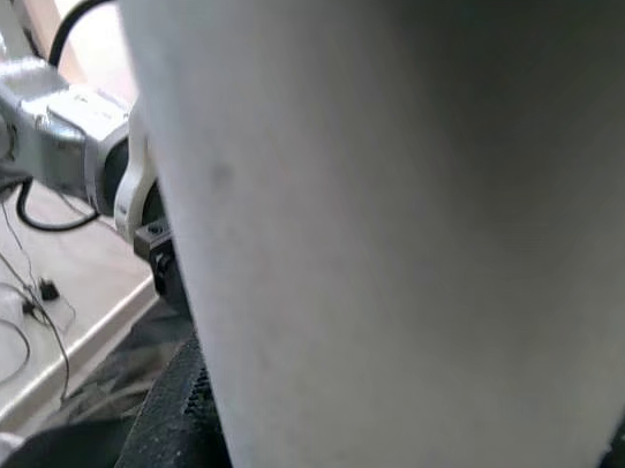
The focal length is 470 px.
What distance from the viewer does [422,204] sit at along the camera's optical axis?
4.3 cm

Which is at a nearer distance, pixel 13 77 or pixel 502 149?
pixel 502 149

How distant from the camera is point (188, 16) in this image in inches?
1.60

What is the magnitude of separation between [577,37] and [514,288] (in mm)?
23

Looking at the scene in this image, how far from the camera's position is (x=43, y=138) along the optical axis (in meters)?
0.240

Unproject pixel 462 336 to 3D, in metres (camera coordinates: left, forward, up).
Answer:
(-0.016, 0.048, -0.011)

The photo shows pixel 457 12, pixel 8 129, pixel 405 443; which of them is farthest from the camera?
pixel 8 129

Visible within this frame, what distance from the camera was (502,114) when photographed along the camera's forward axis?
38 mm

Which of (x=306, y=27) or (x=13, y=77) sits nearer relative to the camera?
(x=306, y=27)

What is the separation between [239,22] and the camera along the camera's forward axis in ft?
0.129

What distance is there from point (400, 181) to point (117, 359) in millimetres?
190

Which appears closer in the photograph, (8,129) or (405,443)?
(405,443)

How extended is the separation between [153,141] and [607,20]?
0.044 metres

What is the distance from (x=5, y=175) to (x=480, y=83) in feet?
1.029

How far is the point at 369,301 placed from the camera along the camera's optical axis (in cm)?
4.8

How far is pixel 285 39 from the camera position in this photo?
0.128 feet

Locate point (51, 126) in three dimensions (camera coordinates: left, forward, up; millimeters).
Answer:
(132, 239, 55)

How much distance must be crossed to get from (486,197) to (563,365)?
23mm

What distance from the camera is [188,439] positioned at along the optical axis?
0.208 ft

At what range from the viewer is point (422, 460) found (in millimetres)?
58

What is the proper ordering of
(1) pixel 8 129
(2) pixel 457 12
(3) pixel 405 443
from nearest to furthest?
(2) pixel 457 12 → (3) pixel 405 443 → (1) pixel 8 129

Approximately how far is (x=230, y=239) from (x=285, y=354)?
1.5cm

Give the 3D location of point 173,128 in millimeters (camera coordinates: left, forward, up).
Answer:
(14, 48, 11)
